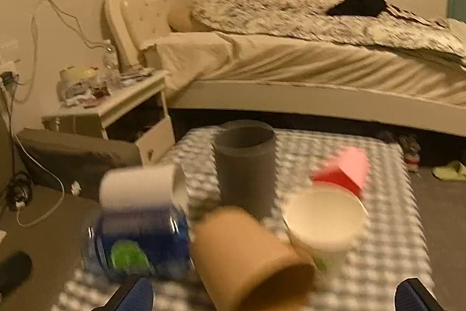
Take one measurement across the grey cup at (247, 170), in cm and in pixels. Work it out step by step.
Real span ≈ 6.5 cm
Edges: (215, 170), (275, 170)
Span in the image = 275 − 215 = 60 px
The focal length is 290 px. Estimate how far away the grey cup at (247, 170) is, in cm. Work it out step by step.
Depth = focal length × real span / span in the image = 290 × 6.5 / 60 = 31.4 cm
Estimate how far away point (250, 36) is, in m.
1.183
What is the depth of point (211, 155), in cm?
47.1
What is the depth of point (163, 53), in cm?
122.9
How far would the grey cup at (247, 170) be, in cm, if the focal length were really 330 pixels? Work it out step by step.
Depth = focal length × real span / span in the image = 330 × 6.5 / 60 = 35.8 cm
